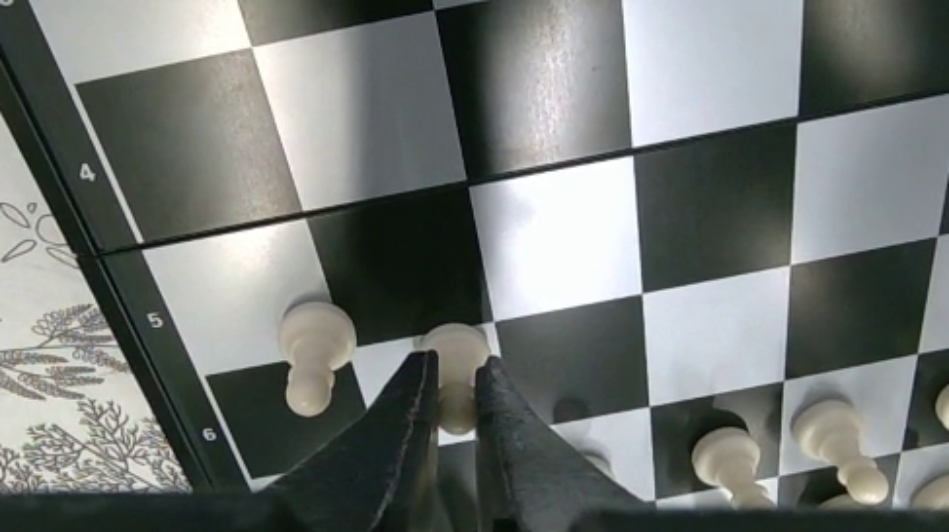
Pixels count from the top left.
The white pawn at (316, 332) measures 1.3 centimeters across.
Looking through the camera, the white pawn at (316, 332) is about 15.1 centimeters away.
